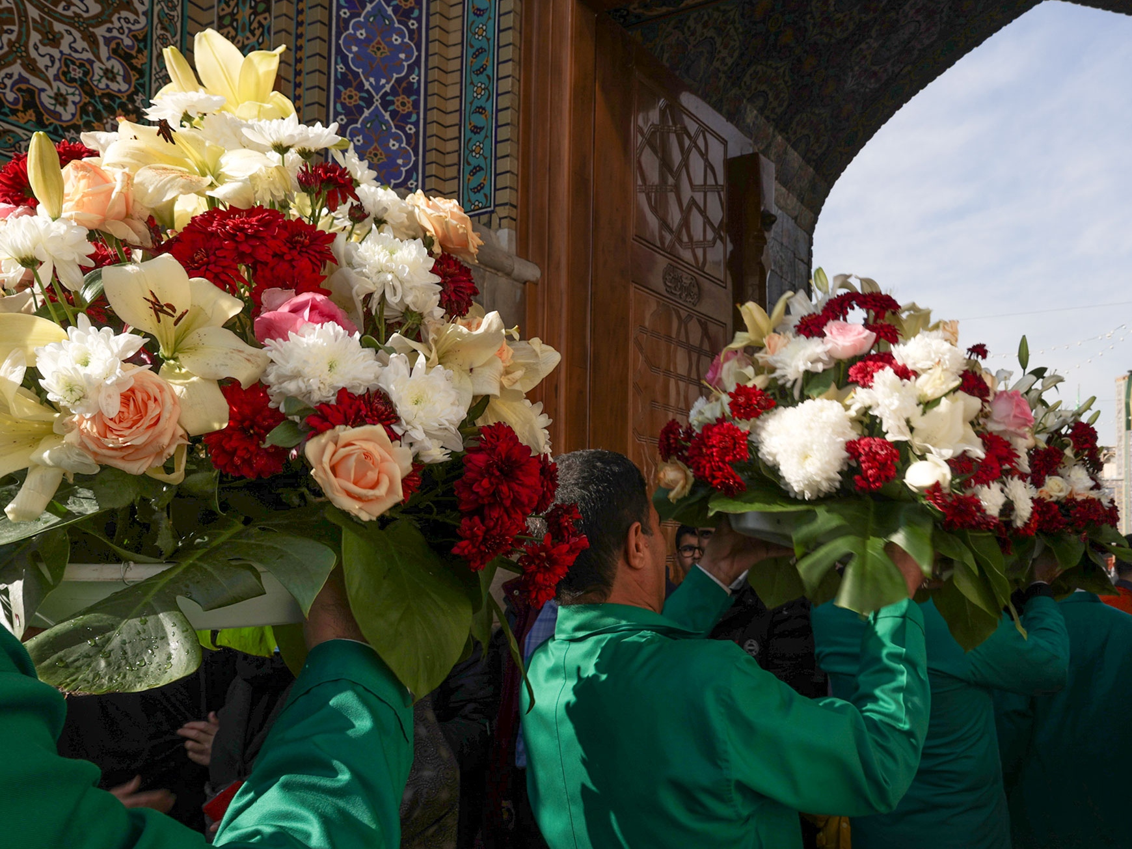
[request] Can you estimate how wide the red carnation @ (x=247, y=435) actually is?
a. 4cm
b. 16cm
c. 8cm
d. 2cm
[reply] c
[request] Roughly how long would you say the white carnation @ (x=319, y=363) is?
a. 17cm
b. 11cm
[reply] b
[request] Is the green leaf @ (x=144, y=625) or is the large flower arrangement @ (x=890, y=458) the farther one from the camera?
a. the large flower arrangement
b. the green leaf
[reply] a
